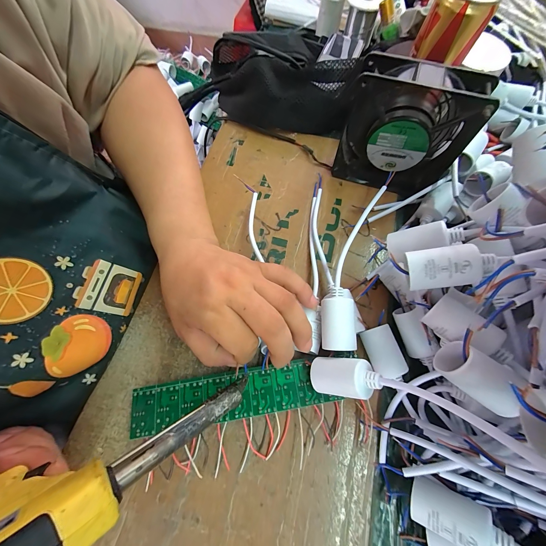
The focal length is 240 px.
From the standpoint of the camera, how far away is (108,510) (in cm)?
12.1

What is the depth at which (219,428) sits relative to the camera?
20.7 centimetres

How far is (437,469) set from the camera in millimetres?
167

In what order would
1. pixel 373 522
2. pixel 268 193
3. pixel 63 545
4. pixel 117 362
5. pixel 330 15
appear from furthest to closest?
pixel 330 15, pixel 268 193, pixel 117 362, pixel 373 522, pixel 63 545

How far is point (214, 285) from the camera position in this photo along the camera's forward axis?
182mm

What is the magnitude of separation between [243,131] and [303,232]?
0.187 metres

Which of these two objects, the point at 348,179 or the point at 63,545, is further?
the point at 348,179

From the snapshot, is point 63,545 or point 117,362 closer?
point 63,545

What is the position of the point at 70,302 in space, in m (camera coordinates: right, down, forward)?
(-0.164, 0.024, 0.197)

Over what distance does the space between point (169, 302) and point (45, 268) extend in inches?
3.68

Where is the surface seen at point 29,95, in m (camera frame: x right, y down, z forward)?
(-0.153, -0.111, 0.153)

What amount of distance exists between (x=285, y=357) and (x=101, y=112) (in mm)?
289

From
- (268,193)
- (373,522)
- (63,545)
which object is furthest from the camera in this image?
(268,193)

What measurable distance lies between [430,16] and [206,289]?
351 mm

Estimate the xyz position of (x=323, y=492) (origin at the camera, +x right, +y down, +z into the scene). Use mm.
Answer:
(41, 177, 197)

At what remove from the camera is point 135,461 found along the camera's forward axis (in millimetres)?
139

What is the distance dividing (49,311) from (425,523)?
311 mm

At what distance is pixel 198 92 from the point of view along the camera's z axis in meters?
0.391

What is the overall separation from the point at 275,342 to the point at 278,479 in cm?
12.1

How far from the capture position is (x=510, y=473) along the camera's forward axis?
0.140 m

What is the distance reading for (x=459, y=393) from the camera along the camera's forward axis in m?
0.199

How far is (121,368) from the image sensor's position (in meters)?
0.235

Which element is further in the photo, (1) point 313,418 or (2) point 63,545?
(1) point 313,418
